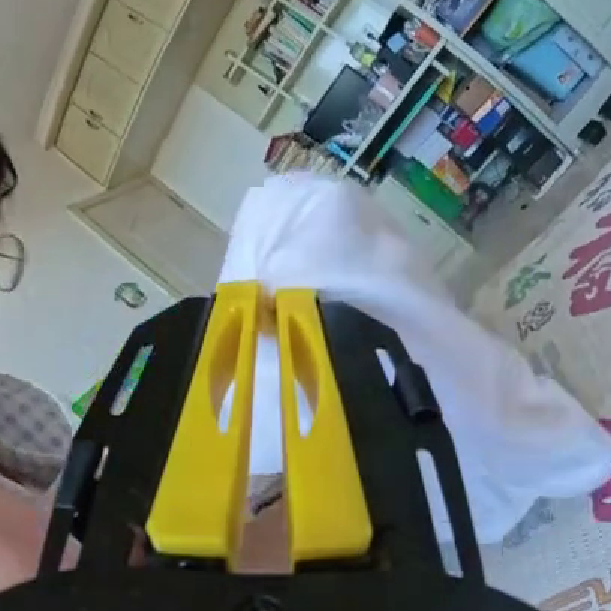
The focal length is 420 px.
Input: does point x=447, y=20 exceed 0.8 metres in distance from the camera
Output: Yes.
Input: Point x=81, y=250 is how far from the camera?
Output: 2.24 metres.
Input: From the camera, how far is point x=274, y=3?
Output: 2.10 metres.
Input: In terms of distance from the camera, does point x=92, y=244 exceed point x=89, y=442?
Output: Yes.
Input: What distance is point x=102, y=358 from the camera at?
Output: 1.94 metres.
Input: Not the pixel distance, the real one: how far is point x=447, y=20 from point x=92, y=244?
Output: 2.29 metres.
